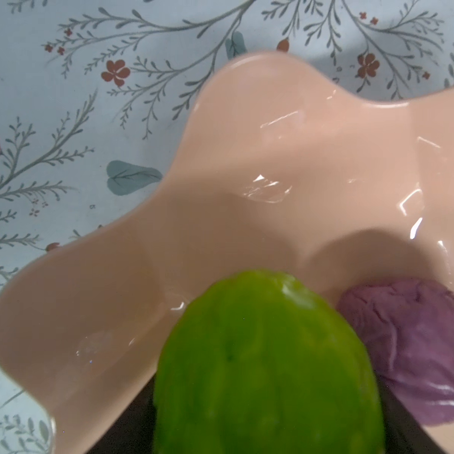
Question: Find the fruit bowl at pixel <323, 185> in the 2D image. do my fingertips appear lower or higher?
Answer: lower

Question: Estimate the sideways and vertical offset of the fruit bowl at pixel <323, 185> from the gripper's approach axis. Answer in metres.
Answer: right by 0.027 metres and up by 0.054 metres

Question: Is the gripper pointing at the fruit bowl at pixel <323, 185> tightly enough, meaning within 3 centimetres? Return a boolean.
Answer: false

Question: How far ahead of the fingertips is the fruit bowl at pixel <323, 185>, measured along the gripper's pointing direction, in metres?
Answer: 0.043 metres

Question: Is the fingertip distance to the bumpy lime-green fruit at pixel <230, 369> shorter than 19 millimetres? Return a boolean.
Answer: false

